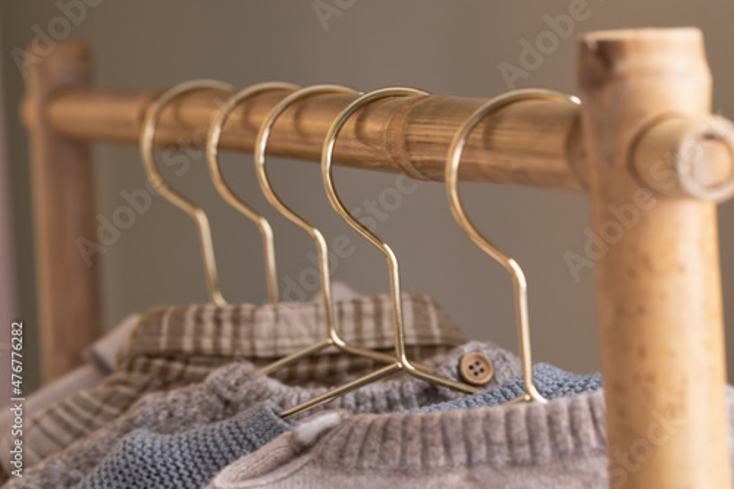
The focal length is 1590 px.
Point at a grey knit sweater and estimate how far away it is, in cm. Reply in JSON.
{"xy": [234, 435], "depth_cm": 64.7}
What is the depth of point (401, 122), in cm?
61.1
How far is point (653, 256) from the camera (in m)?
0.49
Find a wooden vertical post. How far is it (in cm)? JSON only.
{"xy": [653, 267], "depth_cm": 48.7}
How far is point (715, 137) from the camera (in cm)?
46.5
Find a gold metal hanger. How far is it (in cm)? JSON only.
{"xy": [392, 269], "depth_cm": 63.3}
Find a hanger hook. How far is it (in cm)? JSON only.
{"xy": [489, 244], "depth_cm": 58.0}
